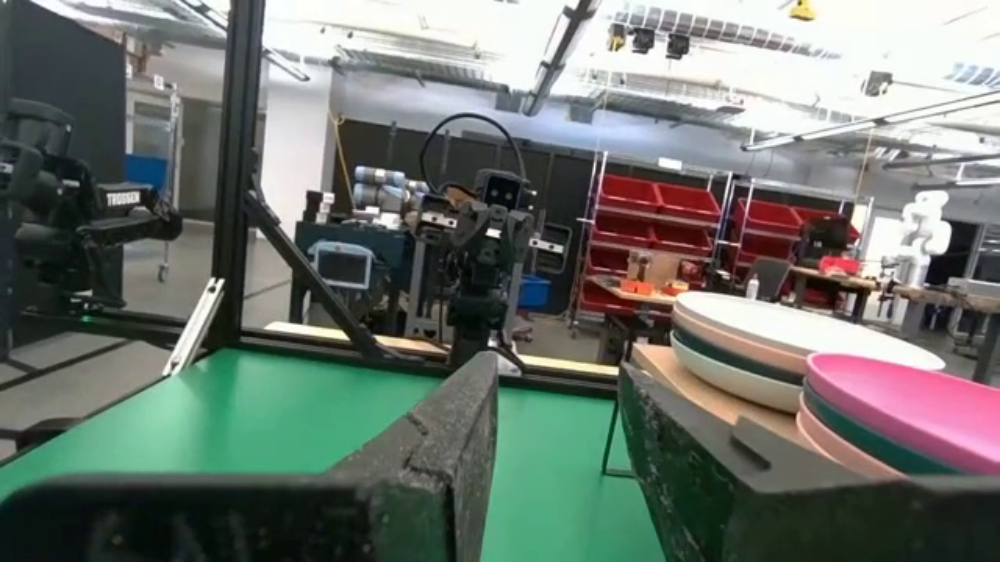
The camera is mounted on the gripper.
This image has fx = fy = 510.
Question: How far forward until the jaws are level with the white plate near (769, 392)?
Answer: About 0.200 m.

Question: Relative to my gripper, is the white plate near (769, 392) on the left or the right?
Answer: Right.

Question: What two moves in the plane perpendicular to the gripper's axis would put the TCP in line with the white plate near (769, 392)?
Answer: Right 0.171 m / down 0.135 m.

